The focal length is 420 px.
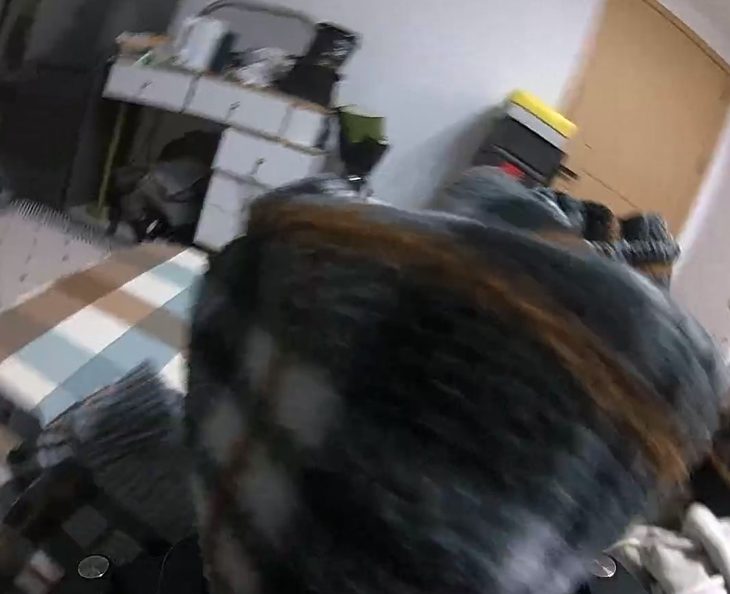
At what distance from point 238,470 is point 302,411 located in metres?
0.016

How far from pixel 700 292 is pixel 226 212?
1963mm

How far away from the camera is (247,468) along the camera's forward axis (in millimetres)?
59

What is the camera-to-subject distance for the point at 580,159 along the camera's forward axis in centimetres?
163.1

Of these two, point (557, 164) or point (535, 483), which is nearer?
point (535, 483)

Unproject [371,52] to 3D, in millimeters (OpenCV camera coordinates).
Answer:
(38, -990, 1516)

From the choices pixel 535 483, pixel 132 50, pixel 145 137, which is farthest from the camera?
pixel 145 137

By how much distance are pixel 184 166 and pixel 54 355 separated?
1.349 meters

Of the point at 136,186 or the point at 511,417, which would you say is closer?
the point at 511,417

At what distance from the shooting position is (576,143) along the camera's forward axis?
160.4 centimetres

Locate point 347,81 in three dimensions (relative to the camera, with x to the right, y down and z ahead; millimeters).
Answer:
(-59, -872, 1565)

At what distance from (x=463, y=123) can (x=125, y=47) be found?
1.349 meters

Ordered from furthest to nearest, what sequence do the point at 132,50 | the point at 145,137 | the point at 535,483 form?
the point at 145,137 → the point at 132,50 → the point at 535,483

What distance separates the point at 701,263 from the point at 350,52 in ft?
5.599

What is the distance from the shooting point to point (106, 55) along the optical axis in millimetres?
1194

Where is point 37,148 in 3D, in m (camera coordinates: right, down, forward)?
(-1.298, -0.647, 1.262)

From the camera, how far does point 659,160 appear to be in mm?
1573

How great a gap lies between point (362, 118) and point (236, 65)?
19.31 inches

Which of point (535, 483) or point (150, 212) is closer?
point (535, 483)

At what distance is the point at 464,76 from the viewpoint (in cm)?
153.7

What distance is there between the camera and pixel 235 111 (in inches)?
49.52

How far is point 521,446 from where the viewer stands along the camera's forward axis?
46 millimetres

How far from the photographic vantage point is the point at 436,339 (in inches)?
2.02
